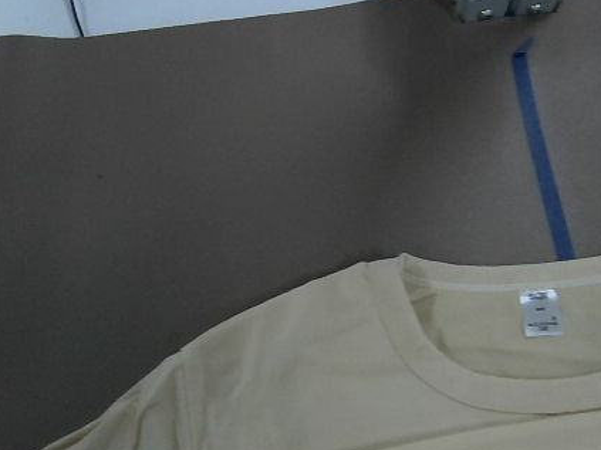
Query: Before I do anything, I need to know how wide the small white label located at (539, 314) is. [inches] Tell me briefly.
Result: Probably around 0.8 in.
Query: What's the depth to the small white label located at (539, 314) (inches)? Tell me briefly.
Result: Close to 14.3 in.
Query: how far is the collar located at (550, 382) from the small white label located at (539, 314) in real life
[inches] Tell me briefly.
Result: 1.5 in or so.
